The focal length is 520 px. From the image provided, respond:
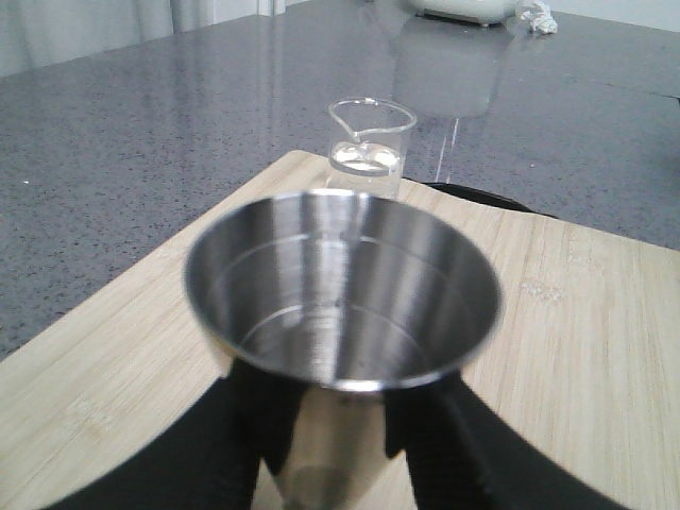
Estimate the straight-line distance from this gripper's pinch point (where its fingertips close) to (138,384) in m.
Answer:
0.109

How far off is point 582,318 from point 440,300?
0.192m

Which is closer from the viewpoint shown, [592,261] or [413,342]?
[413,342]

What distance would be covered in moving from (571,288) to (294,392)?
24.8 cm

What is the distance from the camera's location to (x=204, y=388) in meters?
0.195

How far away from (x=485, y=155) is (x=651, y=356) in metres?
0.254

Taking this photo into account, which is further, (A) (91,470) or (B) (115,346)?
(B) (115,346)

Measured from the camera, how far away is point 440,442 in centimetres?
9.1

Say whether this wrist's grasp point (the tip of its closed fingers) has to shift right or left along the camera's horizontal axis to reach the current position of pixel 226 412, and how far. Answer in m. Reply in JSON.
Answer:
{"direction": "left", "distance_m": 0.018}

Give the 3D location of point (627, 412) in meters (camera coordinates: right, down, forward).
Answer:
(0.114, 0.071, 0.211)

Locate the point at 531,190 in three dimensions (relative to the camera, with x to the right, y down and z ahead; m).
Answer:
(0.150, -0.034, 0.413)

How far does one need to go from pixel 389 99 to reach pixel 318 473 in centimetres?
52.1

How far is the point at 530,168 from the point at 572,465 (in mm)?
307

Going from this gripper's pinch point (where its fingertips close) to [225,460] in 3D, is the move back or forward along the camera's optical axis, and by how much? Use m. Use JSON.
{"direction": "back", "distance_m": 0.039}

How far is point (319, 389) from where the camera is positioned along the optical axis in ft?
0.209

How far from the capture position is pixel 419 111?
546mm

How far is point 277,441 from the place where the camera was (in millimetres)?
82

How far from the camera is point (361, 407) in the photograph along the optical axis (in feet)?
0.221

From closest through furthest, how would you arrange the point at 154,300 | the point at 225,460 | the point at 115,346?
1. the point at 225,460
2. the point at 115,346
3. the point at 154,300

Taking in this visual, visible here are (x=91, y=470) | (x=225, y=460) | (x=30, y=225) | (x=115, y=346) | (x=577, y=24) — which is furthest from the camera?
(x=577, y=24)

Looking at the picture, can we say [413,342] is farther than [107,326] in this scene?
No

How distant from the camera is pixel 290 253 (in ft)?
0.339

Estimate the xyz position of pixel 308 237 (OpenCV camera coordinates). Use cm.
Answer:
(-0.6, 0.1, 10.4)

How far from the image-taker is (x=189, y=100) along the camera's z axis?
1.658 ft

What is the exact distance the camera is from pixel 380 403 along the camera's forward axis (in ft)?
0.220

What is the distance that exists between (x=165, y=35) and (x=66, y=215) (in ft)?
1.525

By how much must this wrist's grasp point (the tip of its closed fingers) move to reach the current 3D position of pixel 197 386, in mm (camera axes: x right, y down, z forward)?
(-53, 24, 79)
